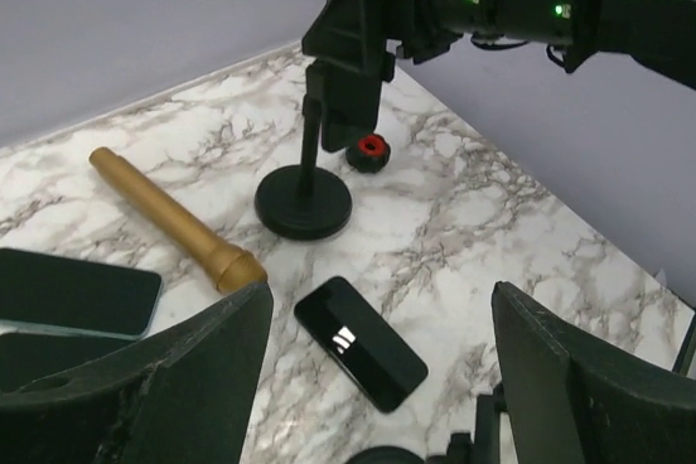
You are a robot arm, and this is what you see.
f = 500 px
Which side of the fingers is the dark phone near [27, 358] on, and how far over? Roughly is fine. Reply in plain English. Best guess: 0.30m left.
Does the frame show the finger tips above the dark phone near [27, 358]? Yes.
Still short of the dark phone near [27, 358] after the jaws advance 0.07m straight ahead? yes
